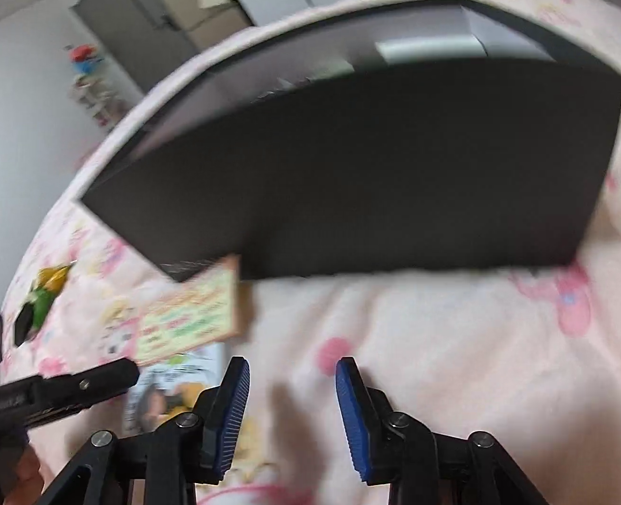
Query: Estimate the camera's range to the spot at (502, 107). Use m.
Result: ~0.072 m
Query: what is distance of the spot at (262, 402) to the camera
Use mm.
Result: ~128 mm
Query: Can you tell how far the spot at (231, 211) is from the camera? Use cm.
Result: ~14.6 cm
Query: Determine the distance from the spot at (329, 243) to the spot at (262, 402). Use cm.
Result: ~8.8 cm
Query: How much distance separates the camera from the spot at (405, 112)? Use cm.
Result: ~8.6 cm
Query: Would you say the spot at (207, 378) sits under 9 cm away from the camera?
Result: no
